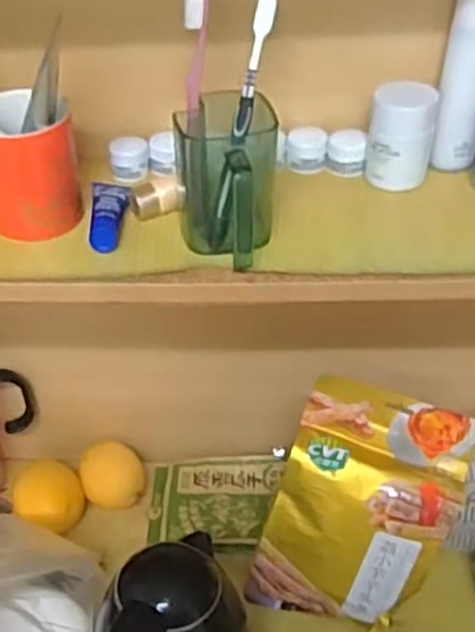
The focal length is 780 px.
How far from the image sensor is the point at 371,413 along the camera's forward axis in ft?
2.55

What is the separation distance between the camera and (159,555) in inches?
27.08

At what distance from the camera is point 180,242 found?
0.66m

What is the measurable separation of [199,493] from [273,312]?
24.8 cm

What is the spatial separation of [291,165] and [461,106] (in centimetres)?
14.6

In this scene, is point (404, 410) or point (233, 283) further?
point (404, 410)

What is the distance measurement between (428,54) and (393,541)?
44.3 cm

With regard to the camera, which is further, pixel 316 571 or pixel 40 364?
pixel 40 364

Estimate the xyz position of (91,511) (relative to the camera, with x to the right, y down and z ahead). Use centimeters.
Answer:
(-18.7, 25.1, 96.6)

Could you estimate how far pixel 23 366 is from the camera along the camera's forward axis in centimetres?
95.1

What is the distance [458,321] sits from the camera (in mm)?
934

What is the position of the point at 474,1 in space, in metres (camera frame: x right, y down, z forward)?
(0.176, -0.233, 0.651)

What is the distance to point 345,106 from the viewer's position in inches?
29.01

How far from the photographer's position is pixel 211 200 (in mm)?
637

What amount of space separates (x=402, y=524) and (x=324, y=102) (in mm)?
403

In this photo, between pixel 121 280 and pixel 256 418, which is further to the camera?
pixel 256 418

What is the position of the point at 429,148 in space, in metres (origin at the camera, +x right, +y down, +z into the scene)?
(0.158, -0.136, 0.698)

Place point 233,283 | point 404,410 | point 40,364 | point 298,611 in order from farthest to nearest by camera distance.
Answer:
point 40,364 → point 298,611 → point 404,410 → point 233,283

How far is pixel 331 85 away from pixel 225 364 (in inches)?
14.47

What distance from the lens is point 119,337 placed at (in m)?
0.94

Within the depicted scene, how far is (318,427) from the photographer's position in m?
0.79

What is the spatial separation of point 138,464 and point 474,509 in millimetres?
397

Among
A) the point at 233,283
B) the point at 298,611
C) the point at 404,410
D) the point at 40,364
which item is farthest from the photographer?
the point at 40,364
